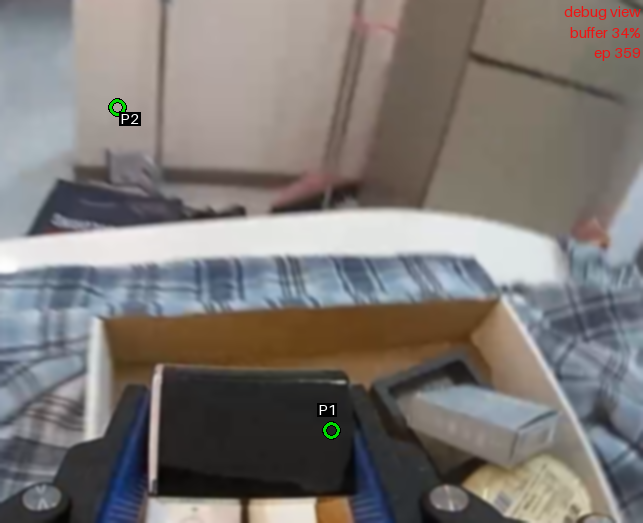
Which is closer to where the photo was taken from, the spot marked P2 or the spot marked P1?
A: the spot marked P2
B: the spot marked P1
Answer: B
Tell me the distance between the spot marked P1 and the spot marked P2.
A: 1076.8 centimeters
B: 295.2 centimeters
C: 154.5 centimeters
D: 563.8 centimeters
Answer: C
